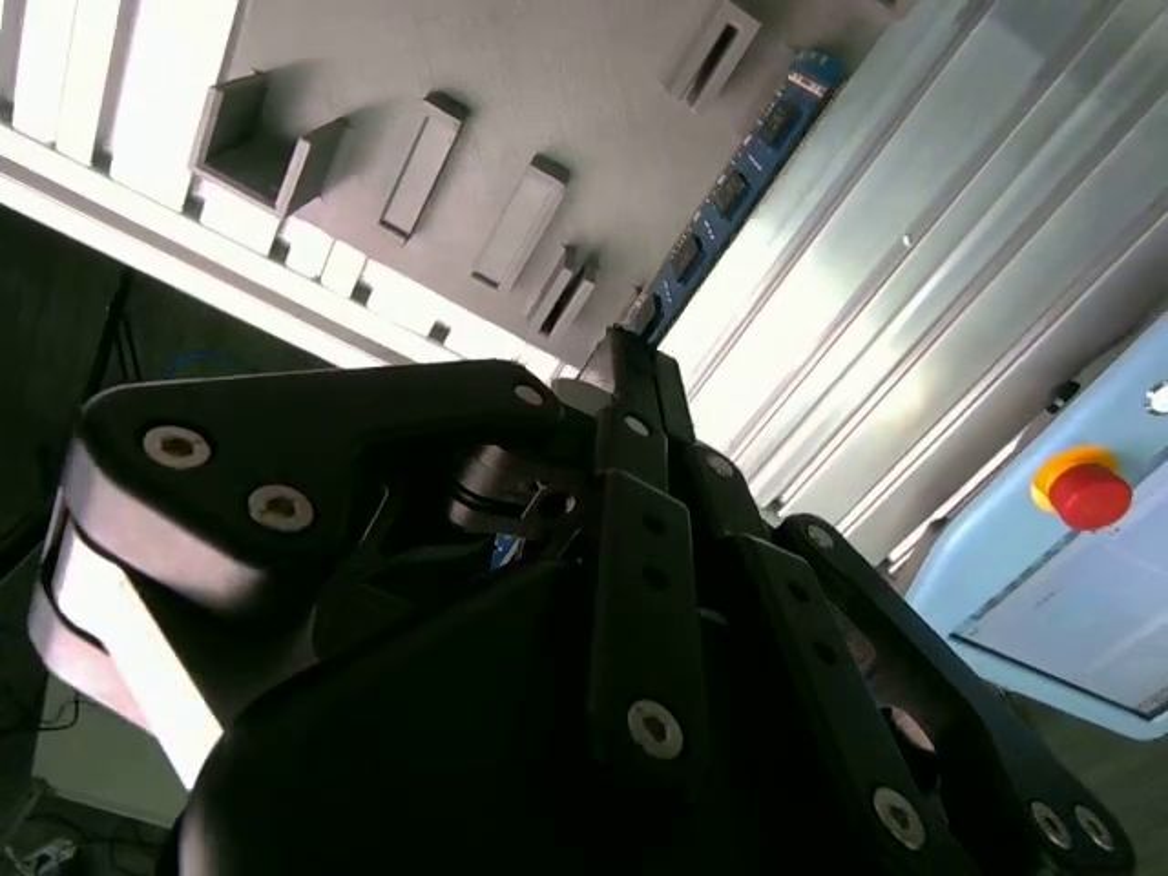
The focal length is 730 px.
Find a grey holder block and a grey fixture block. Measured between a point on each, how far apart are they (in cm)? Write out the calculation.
Grey holder block: pixel (278, 172), depth: about 28.8 cm
Grey fixture block: pixel (703, 72), depth: about 26.3 cm
Offset in the image plane: about 16.9 cm
Depth offset = 28.8 - 26.3 = 2.5 cm
Total distance = sqrt(offset in the image plane^2 + depth offset^2) = sqrt(16.9^2 + 2.5^2) = 17.1 cm
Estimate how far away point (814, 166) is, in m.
0.30
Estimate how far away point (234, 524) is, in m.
0.07
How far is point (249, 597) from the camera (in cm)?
7.0
